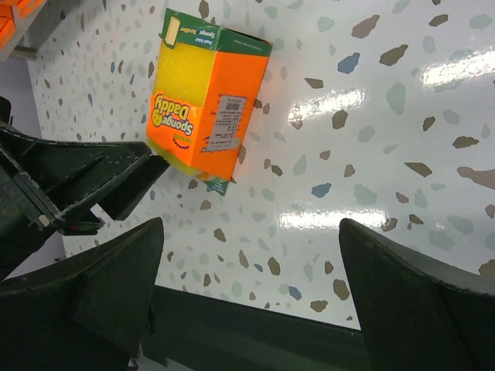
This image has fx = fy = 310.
Judging by the image, how wide do you think the orange smiley-sponge pack near (x=210, y=71) is? Use centimetres.
9.0
Camera-to-orange smiley-sponge pack near (x=210, y=71) range? Use centimetres.
23.0
